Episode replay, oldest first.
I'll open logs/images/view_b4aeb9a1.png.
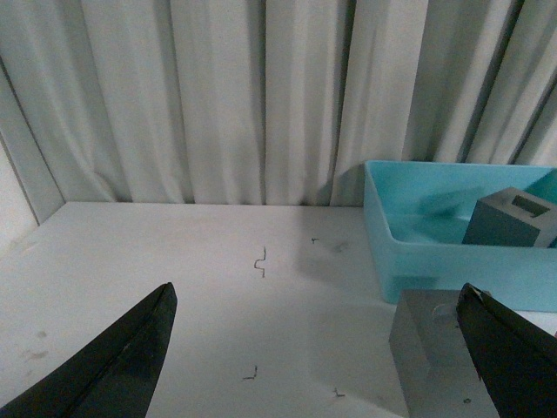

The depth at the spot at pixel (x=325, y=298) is 18.0 in.
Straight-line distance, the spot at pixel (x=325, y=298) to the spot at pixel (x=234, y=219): 9.3 in.
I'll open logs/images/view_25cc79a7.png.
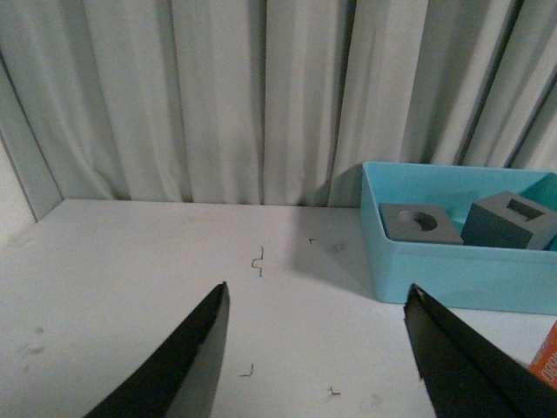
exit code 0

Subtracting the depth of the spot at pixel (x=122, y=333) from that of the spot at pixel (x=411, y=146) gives 7.2 in.
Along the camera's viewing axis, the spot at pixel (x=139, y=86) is 20.8 in out.
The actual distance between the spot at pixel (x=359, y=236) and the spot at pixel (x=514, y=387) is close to 20.6 in.
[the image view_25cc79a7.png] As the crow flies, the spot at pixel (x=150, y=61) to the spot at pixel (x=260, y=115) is 7.2 in.
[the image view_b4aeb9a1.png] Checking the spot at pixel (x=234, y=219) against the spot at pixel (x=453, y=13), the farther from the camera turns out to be the spot at pixel (x=234, y=219).
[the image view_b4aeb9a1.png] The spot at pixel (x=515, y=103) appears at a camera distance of 21.1 in.
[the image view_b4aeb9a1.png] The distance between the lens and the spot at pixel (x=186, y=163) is 24.3 in.
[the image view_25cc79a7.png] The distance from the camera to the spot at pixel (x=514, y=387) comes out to 2.5 in.
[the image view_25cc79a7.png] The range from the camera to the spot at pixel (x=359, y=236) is 22.8 in.
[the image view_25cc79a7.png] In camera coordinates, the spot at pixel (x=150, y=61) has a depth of 20.2 in.
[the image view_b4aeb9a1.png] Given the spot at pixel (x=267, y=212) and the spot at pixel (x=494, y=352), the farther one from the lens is the spot at pixel (x=267, y=212).
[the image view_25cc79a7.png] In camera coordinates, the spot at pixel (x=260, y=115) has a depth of 22.3 in.
